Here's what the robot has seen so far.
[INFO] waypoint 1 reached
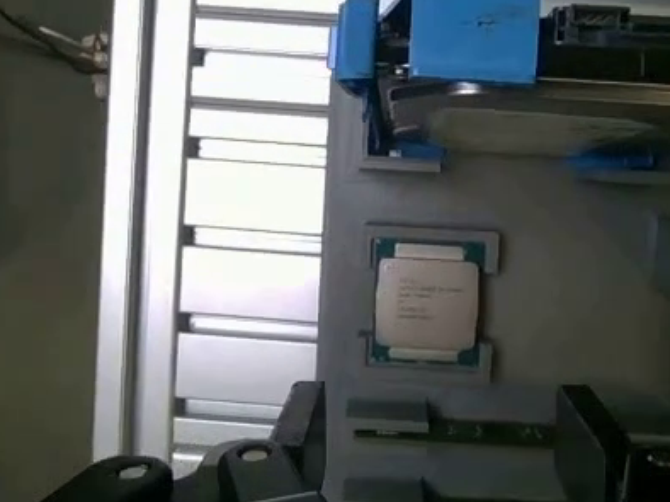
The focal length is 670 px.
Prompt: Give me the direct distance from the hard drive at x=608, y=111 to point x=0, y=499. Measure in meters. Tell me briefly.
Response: It comes to 1.356 metres.

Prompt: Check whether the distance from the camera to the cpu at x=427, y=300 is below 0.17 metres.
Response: No.

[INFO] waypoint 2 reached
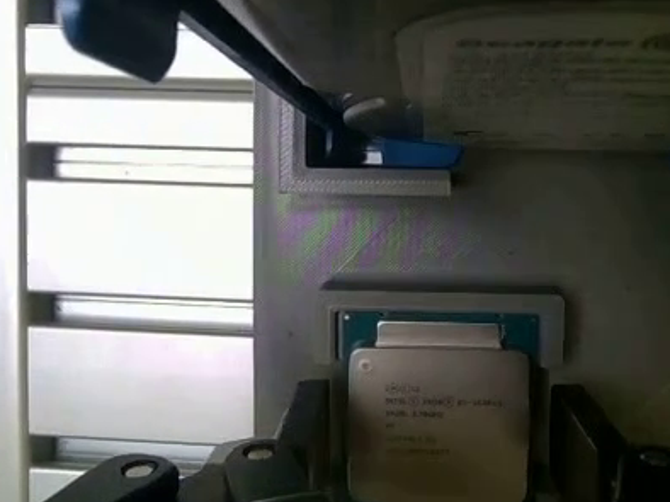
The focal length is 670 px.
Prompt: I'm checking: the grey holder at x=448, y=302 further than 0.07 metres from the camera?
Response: Yes.

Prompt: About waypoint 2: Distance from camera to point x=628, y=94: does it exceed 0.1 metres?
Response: No.

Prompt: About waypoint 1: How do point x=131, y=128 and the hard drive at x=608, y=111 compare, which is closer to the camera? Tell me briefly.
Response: The nearer one is the hard drive at x=608, y=111.

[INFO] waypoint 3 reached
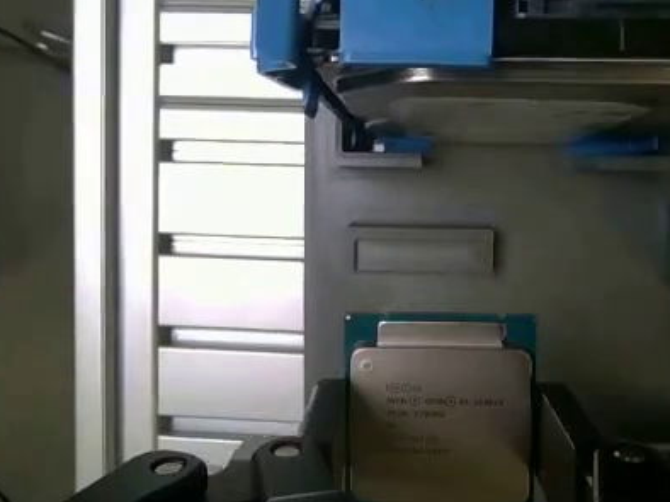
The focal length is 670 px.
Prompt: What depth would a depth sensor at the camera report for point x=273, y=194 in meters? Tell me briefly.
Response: Somewhere near 0.280 metres.

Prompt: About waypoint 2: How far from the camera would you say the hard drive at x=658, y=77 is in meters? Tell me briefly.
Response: Maybe 0.062 metres.

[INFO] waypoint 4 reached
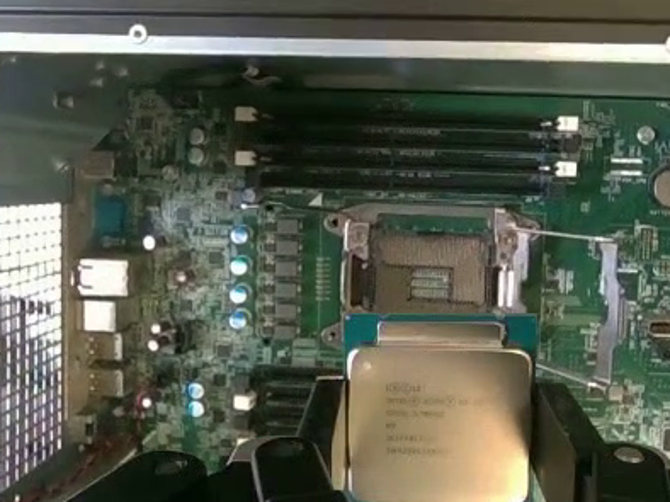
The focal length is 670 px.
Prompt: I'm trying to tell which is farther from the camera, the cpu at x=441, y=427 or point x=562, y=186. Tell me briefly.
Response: Point x=562, y=186 lies farther out.

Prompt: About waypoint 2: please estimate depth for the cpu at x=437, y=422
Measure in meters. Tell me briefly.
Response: Estimated at 0.154 metres.

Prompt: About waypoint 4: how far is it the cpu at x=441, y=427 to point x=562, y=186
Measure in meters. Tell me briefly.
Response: Just about 0.201 metres.

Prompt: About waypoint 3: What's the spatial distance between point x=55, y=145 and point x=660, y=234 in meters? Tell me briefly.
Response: That's roughly 1.084 metres.

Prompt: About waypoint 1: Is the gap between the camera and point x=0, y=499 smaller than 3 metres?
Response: Yes.

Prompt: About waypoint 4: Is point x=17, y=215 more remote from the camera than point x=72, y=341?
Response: No.

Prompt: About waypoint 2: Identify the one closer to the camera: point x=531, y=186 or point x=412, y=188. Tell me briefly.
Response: Closer: point x=412, y=188

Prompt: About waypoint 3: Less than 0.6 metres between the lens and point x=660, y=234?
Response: Yes.

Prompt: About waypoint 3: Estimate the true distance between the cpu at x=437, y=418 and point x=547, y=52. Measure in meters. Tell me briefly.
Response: Straight line: 0.080 metres.

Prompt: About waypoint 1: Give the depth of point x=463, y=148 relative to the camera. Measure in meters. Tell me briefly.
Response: Somewhere near 0.267 metres.

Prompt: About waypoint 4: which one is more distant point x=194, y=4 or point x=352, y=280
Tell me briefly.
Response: Point x=352, y=280.

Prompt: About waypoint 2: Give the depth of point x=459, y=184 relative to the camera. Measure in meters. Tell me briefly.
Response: I'd estimate 0.160 metres.

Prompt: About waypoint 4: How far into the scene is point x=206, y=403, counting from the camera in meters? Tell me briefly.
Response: It's roughly 0.345 metres from the lens.

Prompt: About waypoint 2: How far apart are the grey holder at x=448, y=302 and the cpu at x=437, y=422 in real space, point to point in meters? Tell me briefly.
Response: 0.028 metres or so.

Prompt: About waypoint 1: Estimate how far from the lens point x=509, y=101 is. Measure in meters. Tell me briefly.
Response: 0.148 metres, roughly.

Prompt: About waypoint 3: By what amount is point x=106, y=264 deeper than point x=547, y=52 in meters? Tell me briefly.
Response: Something like 0.181 metres.

